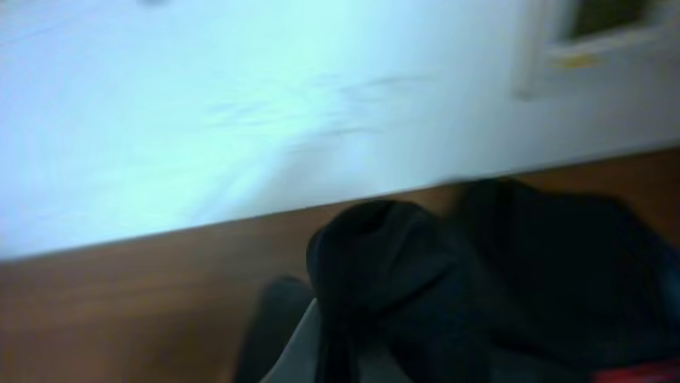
the surface at (x=147, y=20) depth estimate = 32.8 cm
closer one (the surface at (x=99, y=166), the surface at (x=190, y=237)) = the surface at (x=99, y=166)
the surface at (x=72, y=165) camera range = 47.6 cm
the surface at (x=630, y=187) camera range = 43.0 cm
the surface at (x=554, y=143) z-depth = 45.2 cm
